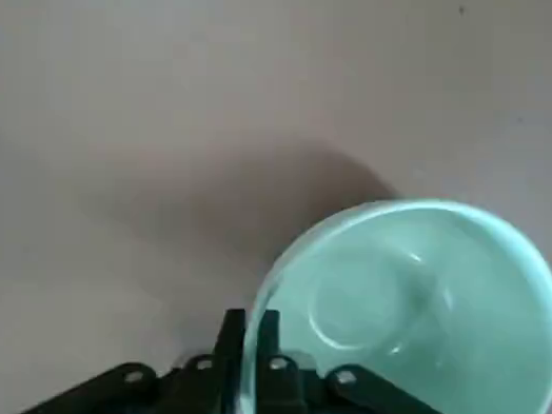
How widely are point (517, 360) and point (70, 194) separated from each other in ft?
0.643

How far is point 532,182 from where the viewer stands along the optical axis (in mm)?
192

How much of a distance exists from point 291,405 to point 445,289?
116mm

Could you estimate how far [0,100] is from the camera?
16.4 cm

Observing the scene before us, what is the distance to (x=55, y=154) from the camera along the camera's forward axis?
170 mm

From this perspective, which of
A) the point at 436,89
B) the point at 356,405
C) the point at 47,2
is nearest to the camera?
the point at 356,405

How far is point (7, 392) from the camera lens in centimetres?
19.0

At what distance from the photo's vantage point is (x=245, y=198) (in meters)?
0.181

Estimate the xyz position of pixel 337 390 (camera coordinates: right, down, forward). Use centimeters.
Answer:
(1.5, 4.5, 10.1)

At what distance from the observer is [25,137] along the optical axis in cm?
16.7

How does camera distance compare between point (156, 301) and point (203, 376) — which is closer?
point (203, 376)

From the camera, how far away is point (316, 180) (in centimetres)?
18.2

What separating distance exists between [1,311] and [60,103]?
9.7cm

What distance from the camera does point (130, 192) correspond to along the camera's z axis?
0.176 metres

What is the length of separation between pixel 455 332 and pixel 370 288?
1.62 inches

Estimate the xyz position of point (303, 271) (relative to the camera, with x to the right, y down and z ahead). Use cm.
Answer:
(1.2, 2.7, 17.2)

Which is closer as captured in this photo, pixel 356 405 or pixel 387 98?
pixel 356 405
